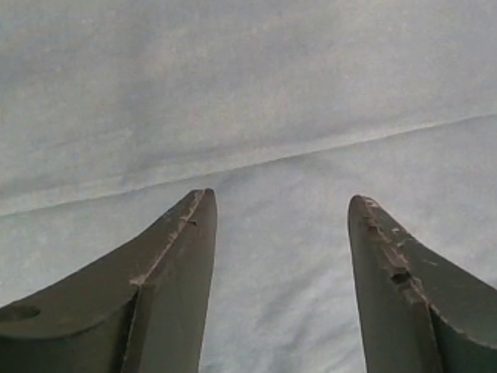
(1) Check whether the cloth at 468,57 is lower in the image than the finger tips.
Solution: No.
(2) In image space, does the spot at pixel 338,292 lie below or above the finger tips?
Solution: Below.
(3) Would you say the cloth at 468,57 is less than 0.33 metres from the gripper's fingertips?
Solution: Yes.
